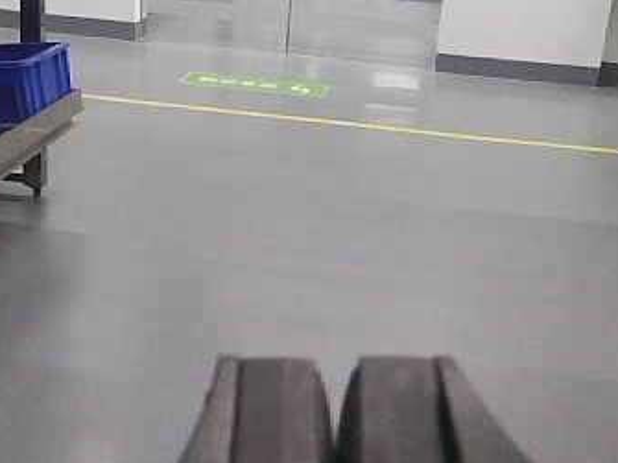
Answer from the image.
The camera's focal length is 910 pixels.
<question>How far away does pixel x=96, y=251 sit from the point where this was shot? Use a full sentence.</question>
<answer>The camera sees pixel x=96, y=251 at a depth of 253.3 centimetres.</answer>
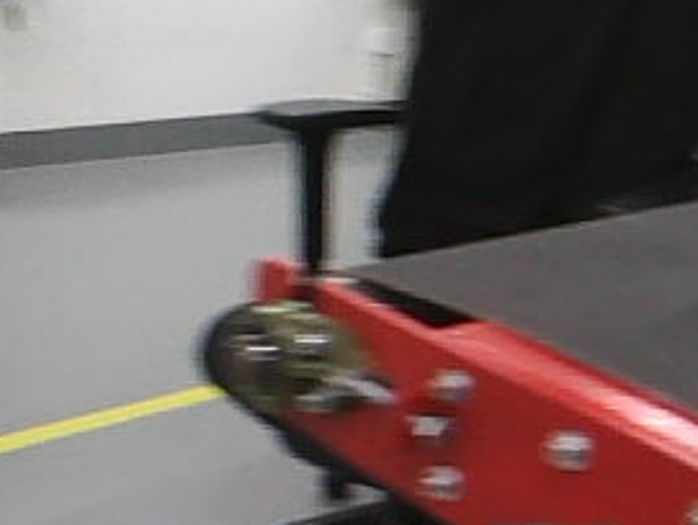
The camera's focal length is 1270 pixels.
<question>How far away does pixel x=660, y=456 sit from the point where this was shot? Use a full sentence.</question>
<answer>The camera sees pixel x=660, y=456 at a depth of 56.2 centimetres.</answer>
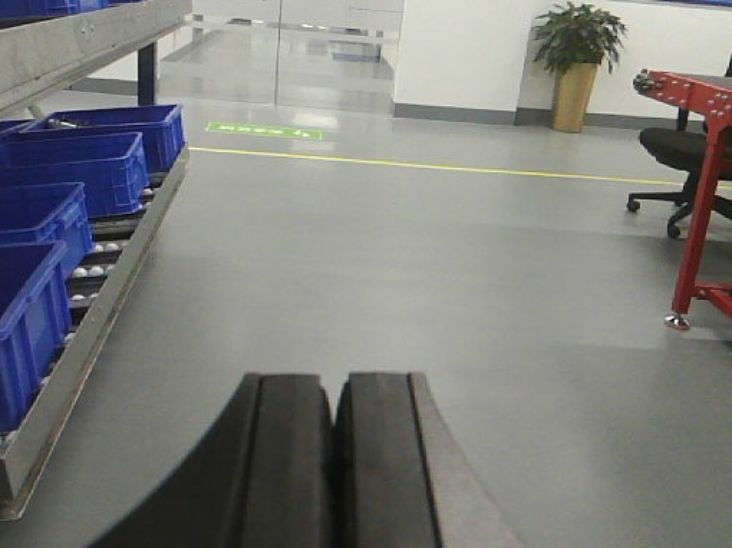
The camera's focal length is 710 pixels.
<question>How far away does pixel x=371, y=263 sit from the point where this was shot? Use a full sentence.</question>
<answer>The camera sees pixel x=371, y=263 at a depth of 265.9 centimetres.</answer>
